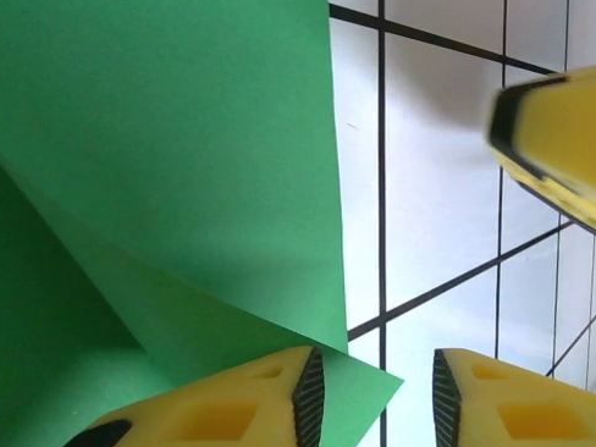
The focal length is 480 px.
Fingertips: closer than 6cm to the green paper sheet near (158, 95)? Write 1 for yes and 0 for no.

0

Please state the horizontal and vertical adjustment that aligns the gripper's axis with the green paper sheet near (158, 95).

left 4.6cm, up 4.6cm

